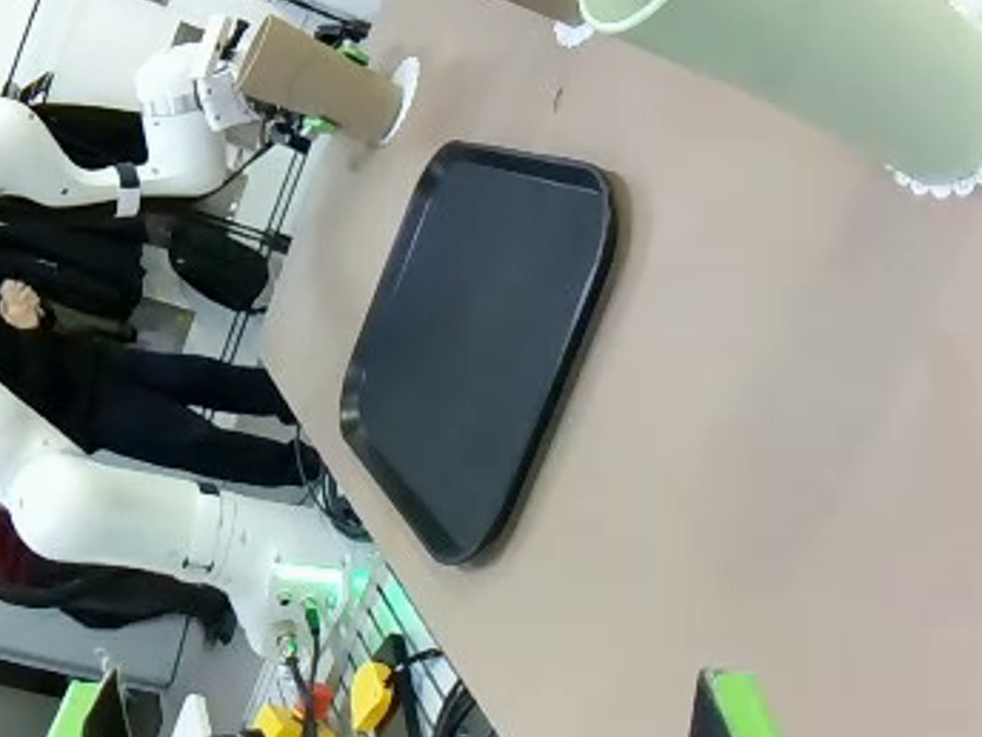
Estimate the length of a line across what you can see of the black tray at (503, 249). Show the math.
Actual size ≈ 26.3 cm
Opposite edges: (403, 516), (540, 159)
Size in pixels = √((540 − 403)² + (516 − 159)²) = 382 px
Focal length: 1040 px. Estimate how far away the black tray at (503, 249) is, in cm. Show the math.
Depth = focal length × actual size ÷ size in pixels = 1040 × 26.3 ÷ 382 = 71.6 cm
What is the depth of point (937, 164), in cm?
34.8
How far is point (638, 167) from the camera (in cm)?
57.8
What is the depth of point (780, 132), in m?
0.465
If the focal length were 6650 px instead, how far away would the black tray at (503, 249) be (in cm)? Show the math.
Depth = focal length × actual size ÷ size in pixels = 6650 × 26.3 ÷ 382 = 457.8 cm
